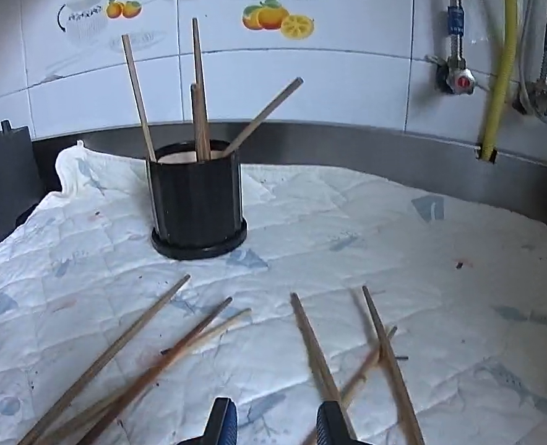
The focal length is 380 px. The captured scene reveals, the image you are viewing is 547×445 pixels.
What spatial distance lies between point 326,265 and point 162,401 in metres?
0.226

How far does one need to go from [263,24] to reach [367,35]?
5.63 inches

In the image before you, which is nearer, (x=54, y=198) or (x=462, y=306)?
(x=462, y=306)

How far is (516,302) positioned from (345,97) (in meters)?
0.350

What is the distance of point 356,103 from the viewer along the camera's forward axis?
0.519 metres

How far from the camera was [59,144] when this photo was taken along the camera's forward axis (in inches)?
23.73

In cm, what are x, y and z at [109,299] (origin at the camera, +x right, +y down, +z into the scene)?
(-16.2, 6.9, 34.5)

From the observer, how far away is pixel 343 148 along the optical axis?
0.524 m

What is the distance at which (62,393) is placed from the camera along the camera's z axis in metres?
0.235

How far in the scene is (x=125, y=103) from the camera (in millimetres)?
585

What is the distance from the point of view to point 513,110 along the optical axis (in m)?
0.458

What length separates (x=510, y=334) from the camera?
11.36 inches

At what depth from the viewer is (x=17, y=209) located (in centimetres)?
52.5

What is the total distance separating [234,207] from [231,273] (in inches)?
3.06

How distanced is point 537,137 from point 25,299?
0.705 m

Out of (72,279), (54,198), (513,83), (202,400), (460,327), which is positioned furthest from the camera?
(54,198)

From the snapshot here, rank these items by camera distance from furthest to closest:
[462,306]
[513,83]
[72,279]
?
[513,83] → [72,279] → [462,306]

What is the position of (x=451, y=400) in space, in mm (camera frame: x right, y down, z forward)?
(129, 121, 228)

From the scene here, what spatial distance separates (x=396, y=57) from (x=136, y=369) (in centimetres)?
49.3

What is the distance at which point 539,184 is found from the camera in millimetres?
467

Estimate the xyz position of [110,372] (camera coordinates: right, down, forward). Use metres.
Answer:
(-0.128, 0.111, 0.258)

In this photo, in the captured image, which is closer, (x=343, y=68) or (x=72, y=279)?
(x=72, y=279)

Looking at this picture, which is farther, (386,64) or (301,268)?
(386,64)
